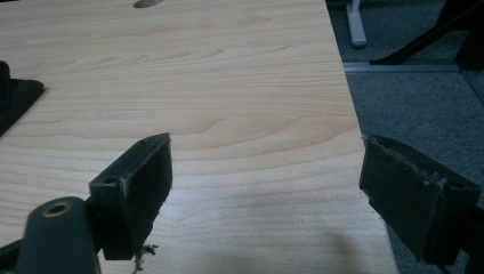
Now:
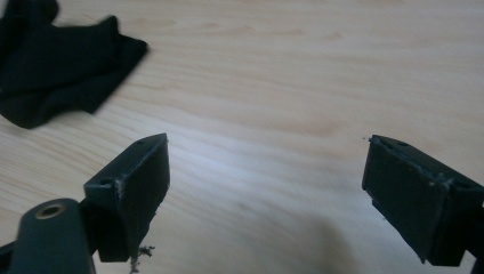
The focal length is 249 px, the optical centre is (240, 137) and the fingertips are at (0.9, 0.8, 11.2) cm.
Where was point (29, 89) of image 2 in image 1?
out of view
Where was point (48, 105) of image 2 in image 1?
out of view
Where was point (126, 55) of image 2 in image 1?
[14, 96]
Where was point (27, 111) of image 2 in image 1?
out of view
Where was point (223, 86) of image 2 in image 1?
[116, 108]
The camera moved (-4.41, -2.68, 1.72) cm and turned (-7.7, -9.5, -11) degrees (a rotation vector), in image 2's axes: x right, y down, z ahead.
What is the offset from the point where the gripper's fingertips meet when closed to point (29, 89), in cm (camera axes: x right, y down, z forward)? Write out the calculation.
Match in image 1: out of view, so can't triangulate
Depth by eye ≈ 20.0 cm
Right of the camera ≈ -17.2 cm
Down from the camera ≈ -3.9 cm
From the fingertips = (right, down, depth) - fingertips = (-17.2, -3.9, 20.0) - (0.9, 0.8, 11.2) = (-18.1, -4.7, 8.8) cm
Between the fingers? no
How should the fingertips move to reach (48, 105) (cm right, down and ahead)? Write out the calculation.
Match in image 1: out of view, so can't triangulate
Depth by eye ≈ 19.4 cm
Right of the camera ≈ -15.2 cm
Down from the camera ≈ -2.5 cm
From the fingertips = (right, down, depth) - fingertips = (-15.2, -2.5, 19.4) - (0.9, 0.8, 11.2) = (-16.1, -3.3, 8.2) cm
Between the fingers? no
